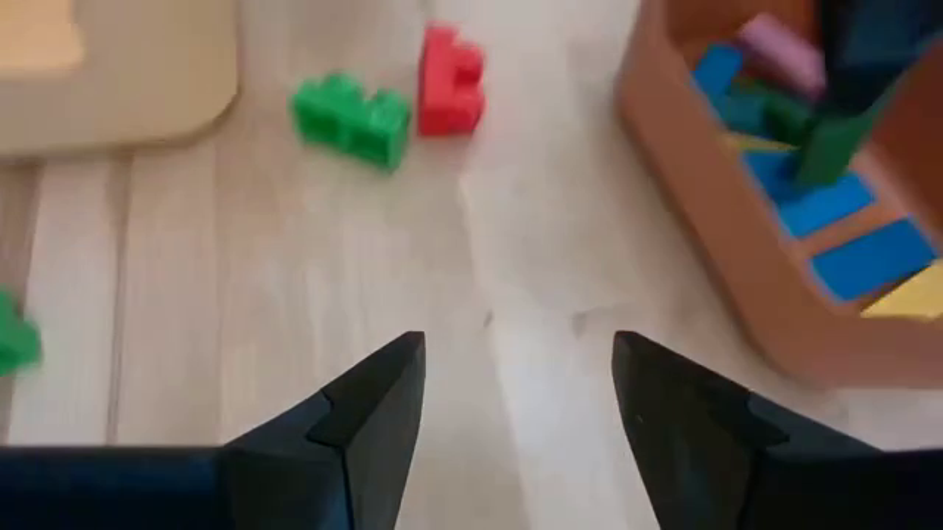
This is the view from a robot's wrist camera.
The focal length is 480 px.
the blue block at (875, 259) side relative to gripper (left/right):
right
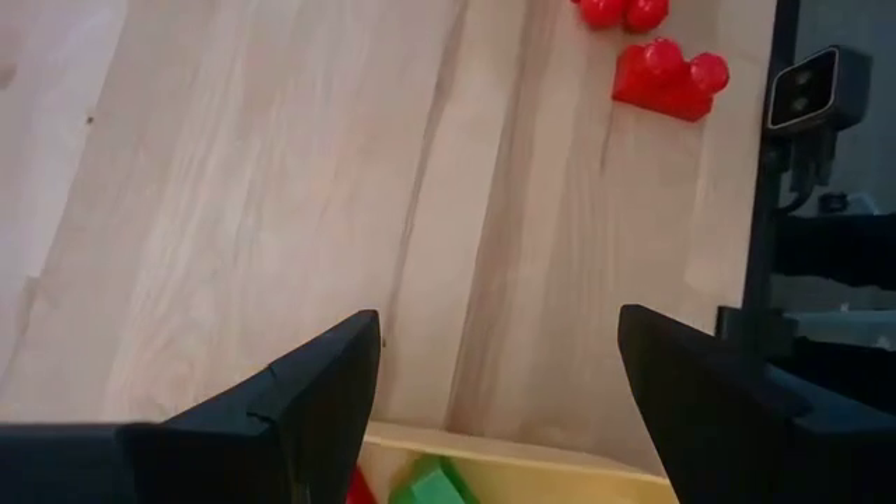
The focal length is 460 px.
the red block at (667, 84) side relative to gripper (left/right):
right
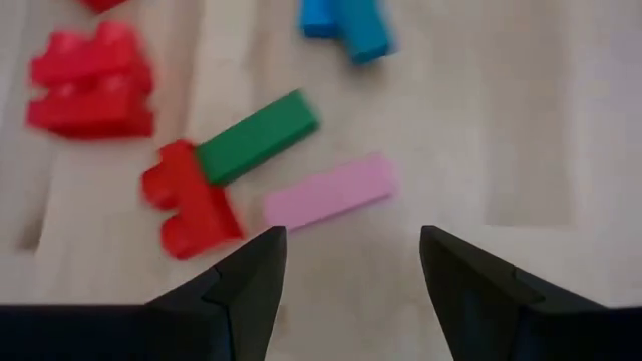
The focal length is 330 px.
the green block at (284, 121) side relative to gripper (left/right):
left
